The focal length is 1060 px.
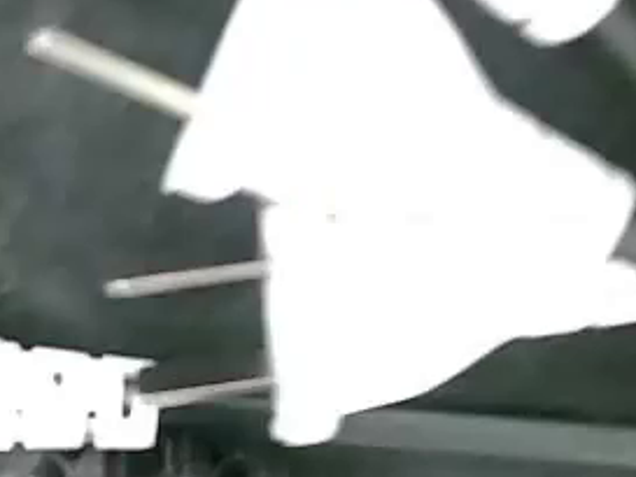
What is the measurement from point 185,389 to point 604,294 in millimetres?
44

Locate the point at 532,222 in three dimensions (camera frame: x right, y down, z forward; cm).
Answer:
(2.0, -0.1, 10.5)

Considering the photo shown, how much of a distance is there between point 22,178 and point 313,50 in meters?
0.031

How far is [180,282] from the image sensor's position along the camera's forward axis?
108mm

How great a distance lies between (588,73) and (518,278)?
0.067 feet

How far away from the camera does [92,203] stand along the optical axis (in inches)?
4.11

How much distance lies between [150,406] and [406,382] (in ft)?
0.090

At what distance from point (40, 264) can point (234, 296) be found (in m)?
0.020

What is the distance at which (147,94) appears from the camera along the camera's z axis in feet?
0.327

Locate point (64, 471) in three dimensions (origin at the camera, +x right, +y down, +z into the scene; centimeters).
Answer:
(-2.8, 2.6, 11.3)

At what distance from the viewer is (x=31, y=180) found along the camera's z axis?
103 mm

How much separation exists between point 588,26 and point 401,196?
0.022m

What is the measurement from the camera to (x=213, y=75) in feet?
0.326

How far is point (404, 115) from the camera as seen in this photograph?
10.1 centimetres

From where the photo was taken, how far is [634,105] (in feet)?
0.342

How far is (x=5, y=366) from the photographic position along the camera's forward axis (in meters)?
0.108

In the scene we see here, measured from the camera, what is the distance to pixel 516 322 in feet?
0.361

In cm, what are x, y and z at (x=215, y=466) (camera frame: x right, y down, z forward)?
(-1.1, 2.5, 11.4)
